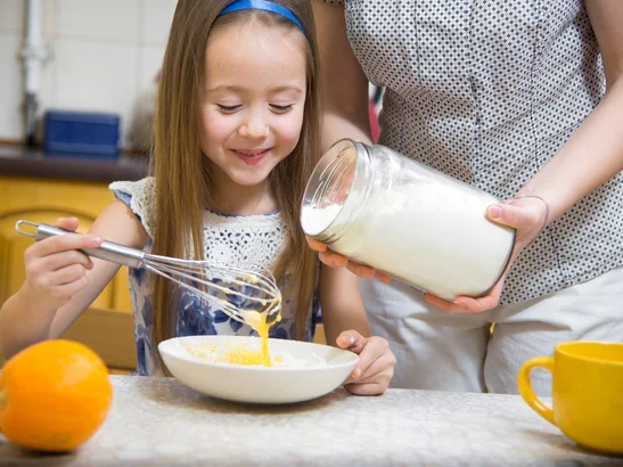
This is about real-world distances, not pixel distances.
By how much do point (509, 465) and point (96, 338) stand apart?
663mm

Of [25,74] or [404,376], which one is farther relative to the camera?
[25,74]

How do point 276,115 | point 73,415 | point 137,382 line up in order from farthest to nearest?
point 276,115
point 137,382
point 73,415

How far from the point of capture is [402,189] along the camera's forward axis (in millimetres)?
714

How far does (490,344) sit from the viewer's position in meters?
1.08

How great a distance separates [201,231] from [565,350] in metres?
0.54

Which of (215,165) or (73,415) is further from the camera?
(215,165)

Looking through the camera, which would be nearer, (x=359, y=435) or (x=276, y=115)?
(x=359, y=435)

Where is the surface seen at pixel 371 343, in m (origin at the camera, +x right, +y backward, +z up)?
(0.07, -0.88, -0.12)

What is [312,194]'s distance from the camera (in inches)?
32.9

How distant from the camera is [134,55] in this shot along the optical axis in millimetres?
2344

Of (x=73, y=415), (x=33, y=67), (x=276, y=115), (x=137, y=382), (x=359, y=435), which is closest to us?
(x=73, y=415)

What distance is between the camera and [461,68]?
3.19 ft

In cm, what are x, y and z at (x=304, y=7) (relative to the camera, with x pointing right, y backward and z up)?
(-1, -105, 30)

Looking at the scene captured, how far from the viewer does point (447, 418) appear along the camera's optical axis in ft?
2.26

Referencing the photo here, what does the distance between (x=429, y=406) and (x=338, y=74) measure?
551 mm

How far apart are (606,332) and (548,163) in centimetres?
27

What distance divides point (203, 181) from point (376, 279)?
0.27m

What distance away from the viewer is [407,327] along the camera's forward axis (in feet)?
3.54

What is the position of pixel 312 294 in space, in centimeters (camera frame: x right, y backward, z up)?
(0, -110, -8)

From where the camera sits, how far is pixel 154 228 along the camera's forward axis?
3.48 feet

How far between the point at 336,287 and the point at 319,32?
13.9 inches

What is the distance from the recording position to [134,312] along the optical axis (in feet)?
3.73
